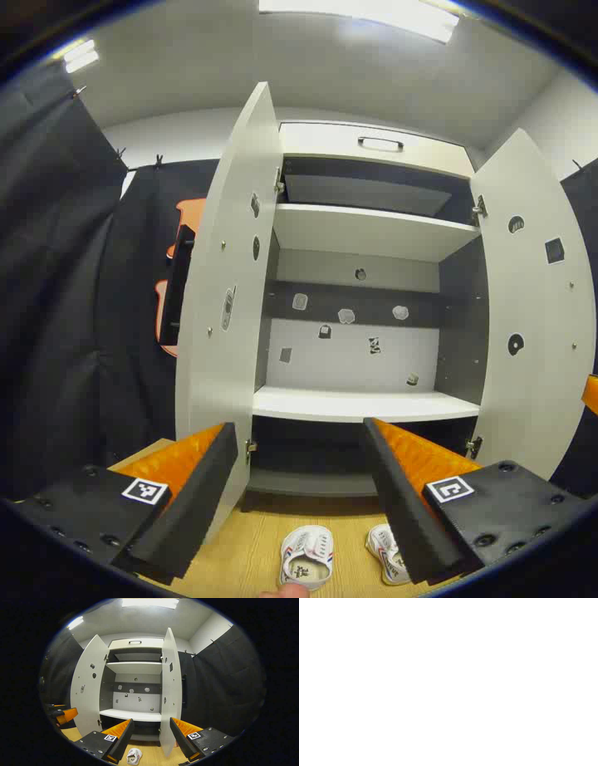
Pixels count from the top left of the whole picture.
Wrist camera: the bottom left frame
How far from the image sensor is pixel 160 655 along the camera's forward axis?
2.169 ft

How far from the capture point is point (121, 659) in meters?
0.743

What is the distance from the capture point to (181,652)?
3.513 ft

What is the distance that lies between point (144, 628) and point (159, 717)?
2259 millimetres

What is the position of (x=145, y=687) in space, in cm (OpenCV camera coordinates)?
(-4.7, 4.0, 76.2)

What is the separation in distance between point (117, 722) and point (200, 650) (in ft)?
7.094

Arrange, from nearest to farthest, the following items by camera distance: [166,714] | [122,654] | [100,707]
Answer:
[166,714]
[100,707]
[122,654]

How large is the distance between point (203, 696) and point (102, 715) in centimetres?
112.4

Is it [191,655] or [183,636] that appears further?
[183,636]

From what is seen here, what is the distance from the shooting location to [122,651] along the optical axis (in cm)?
58.3

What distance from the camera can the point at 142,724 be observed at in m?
0.649

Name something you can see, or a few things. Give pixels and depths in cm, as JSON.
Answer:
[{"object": "shelf", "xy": [131, 714], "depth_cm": 53.1}]

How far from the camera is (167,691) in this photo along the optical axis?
348mm

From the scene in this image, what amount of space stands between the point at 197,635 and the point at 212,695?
1820 millimetres

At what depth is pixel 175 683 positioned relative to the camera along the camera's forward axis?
0.244m

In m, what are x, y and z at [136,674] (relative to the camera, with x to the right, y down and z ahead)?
(-0.142, -0.121, 0.787)

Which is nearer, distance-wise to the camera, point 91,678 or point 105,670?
point 91,678

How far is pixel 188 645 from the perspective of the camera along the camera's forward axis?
1708 millimetres
